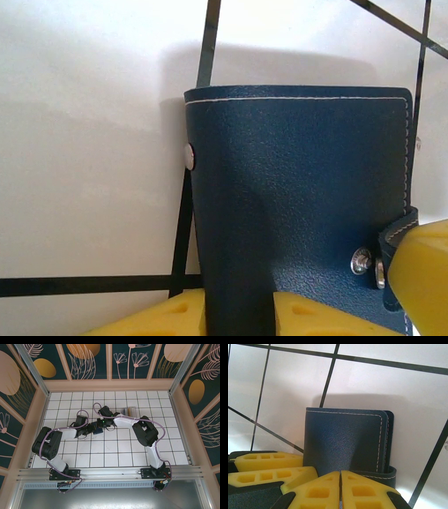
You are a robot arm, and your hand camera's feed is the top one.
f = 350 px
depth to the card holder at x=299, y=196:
89 millimetres
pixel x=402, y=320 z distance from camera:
109 millimetres
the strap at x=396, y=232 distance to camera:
100 millimetres
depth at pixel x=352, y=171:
98 millimetres
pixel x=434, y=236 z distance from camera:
87 millimetres
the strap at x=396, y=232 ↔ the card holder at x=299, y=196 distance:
35 millimetres
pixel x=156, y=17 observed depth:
88 millimetres
